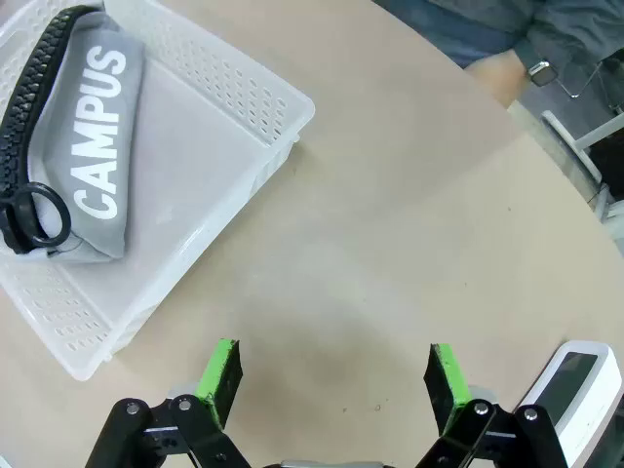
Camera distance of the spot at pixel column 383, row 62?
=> 0.276 m
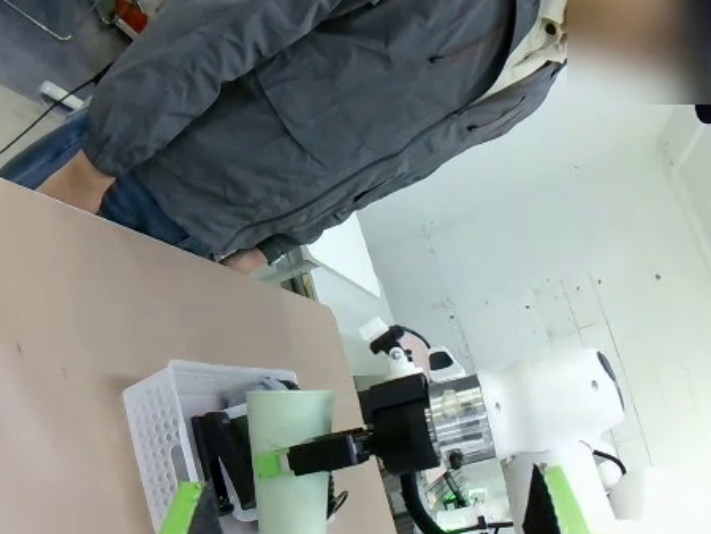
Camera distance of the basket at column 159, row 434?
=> 0.540 m
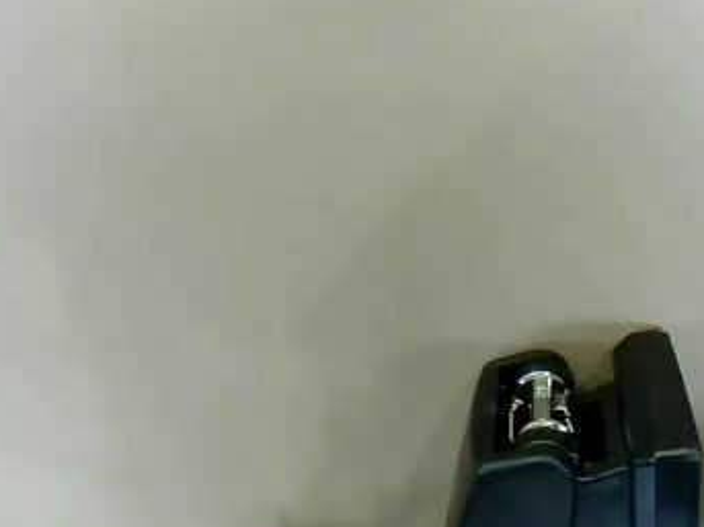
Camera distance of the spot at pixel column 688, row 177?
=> 0.107 m
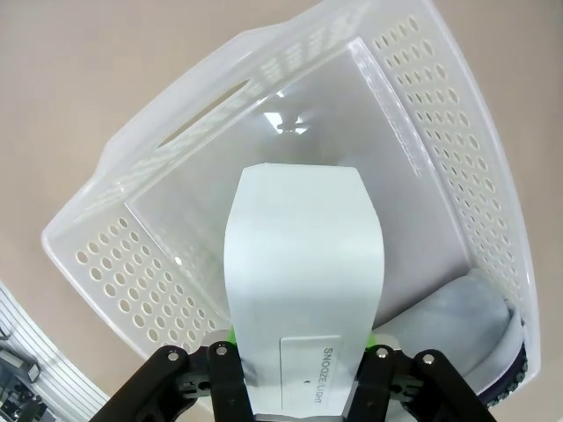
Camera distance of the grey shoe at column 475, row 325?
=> 0.181 m
